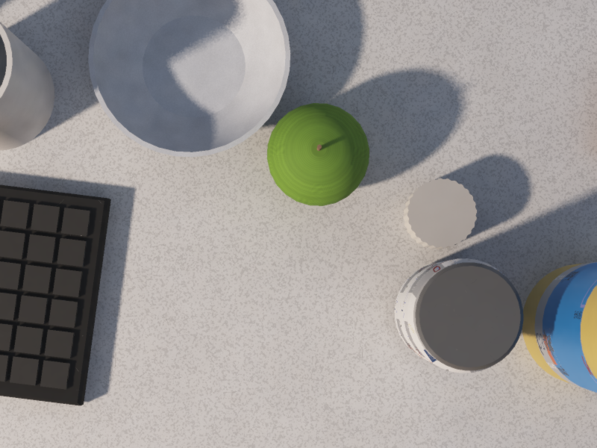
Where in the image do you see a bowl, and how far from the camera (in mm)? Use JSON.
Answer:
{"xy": [189, 71], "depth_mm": 729}

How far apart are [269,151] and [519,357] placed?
0.205 m

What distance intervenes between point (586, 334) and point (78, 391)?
12.46 inches

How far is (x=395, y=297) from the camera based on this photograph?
72.5cm

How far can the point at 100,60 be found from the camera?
27.77 inches

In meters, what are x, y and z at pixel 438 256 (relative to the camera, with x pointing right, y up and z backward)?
(0.089, -0.021, -0.727)

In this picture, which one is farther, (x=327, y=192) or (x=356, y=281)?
(x=356, y=281)

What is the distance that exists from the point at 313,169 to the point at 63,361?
19.7 centimetres

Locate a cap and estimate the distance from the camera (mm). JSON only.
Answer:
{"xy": [439, 213], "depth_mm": 701}

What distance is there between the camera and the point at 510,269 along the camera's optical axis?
2.383 ft

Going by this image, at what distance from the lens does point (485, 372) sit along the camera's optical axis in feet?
2.371

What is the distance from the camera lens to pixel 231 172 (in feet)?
2.394

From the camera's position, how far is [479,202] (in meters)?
0.729

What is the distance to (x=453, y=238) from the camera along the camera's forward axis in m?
0.700

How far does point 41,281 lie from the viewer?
2.325 feet

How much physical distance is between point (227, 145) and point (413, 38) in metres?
0.142

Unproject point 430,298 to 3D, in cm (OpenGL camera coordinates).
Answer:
(7.1, -4.0, -61.5)
